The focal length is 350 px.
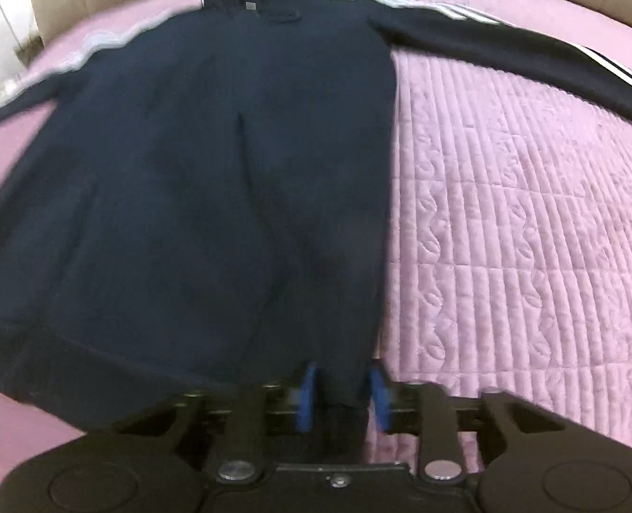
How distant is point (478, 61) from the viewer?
11.67 inches

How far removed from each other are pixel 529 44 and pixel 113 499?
1.548ft

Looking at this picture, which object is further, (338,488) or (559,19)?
(559,19)

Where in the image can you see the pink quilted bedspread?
(549, 246)

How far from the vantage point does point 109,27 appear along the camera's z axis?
23.25 inches

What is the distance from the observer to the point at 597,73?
0.271 meters

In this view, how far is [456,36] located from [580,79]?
0.152 meters

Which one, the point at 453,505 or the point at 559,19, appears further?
the point at 559,19

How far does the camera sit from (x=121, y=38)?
19.20 inches

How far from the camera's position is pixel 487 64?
0.294 m

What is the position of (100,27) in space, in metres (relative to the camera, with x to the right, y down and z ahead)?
(-0.563, -0.592, 0.621)

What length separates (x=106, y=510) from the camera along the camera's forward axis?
0.037 meters

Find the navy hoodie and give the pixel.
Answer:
(224, 179)

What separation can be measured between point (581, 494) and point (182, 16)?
0.689 m

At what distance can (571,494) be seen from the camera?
0.118 feet

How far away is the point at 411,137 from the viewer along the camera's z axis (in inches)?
9.44

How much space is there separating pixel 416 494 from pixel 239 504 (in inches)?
1.14

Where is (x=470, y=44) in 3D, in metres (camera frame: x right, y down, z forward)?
(0.164, -0.240, 0.309)
